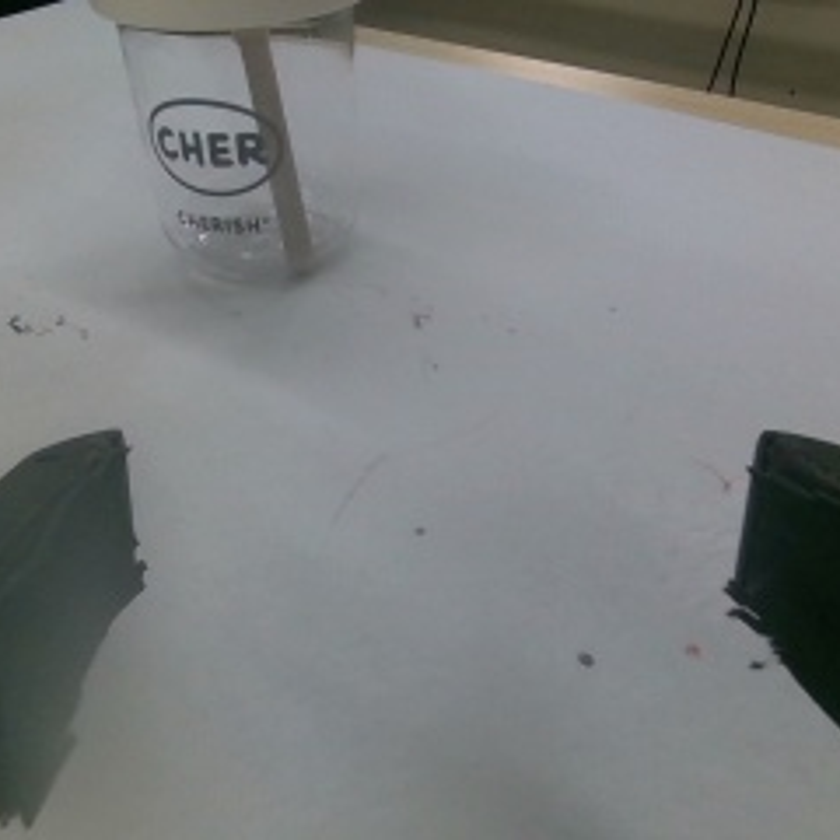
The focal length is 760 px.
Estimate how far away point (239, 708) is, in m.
0.15
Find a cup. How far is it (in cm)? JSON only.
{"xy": [236, 61], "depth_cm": 20.7}
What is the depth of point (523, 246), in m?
0.28
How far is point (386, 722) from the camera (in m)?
0.14
